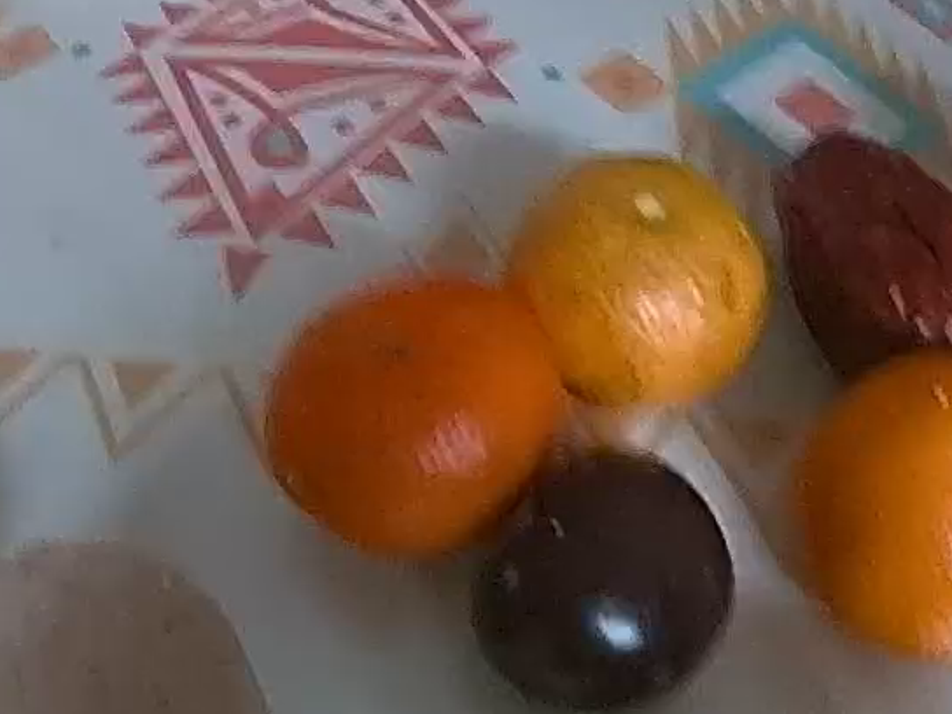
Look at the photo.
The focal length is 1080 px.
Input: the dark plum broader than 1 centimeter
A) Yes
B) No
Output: A
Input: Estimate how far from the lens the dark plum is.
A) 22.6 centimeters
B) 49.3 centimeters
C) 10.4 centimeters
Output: C
